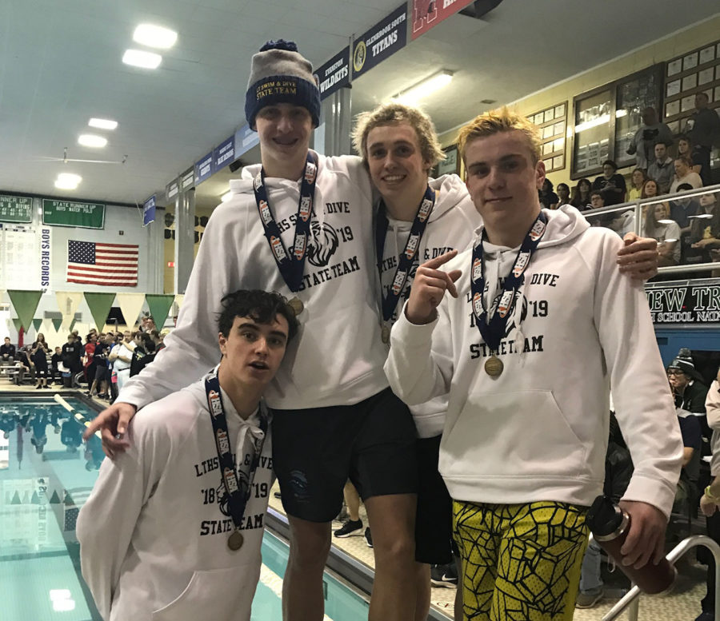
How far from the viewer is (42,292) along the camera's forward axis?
19.5 meters

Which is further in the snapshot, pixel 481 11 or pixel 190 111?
pixel 190 111

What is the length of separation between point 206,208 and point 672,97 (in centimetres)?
1562

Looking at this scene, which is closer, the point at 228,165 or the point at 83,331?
the point at 228,165

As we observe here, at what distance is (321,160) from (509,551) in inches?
56.7

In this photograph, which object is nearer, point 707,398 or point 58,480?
point 707,398

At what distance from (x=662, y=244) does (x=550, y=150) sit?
5617 mm

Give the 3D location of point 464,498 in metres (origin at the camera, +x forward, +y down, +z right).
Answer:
(1.73, 0.49, 0.27)

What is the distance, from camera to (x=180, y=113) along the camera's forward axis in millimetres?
13086

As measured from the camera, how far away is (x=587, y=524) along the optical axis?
4.72 ft

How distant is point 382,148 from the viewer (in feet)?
7.02

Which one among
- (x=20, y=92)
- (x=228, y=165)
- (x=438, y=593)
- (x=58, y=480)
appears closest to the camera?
(x=438, y=593)

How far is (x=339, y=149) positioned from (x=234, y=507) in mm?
7840

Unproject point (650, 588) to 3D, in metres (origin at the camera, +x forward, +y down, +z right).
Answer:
(1.49, 0.62, 0.65)

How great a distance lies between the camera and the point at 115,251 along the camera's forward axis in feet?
75.8

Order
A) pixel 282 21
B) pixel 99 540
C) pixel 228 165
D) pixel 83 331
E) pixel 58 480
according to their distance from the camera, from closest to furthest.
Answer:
pixel 99 540 → pixel 58 480 → pixel 282 21 → pixel 228 165 → pixel 83 331

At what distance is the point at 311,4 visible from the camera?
8594 millimetres

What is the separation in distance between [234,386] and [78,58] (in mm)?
10230

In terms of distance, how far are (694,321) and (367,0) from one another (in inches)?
213

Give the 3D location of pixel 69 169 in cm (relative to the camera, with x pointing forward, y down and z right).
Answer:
(1780, -376, -776)

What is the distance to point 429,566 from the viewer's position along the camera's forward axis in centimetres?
229

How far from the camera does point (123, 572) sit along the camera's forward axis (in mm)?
2105

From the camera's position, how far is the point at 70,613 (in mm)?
4207
